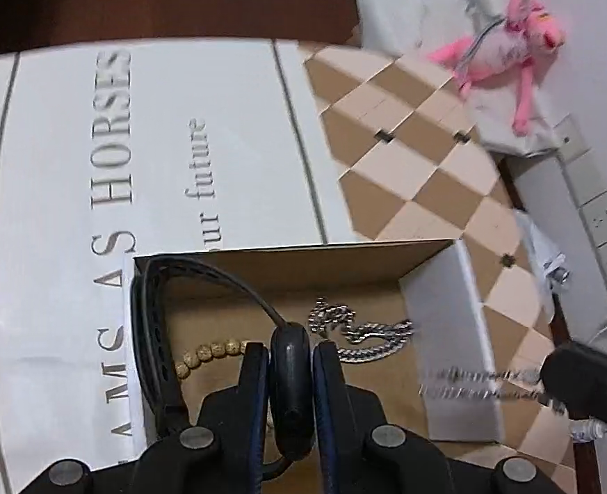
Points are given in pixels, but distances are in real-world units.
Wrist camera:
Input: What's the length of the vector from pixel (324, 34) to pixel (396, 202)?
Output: roughly 91.1 cm
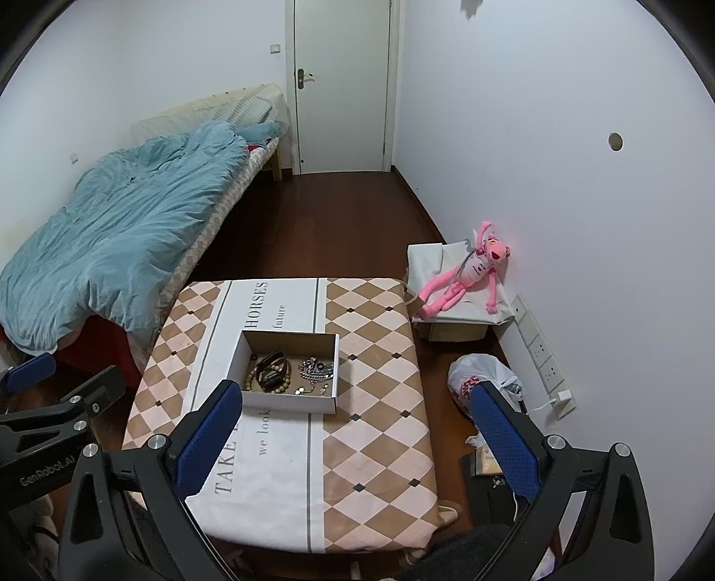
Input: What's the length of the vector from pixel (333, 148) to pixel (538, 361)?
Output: roughly 234.2 cm
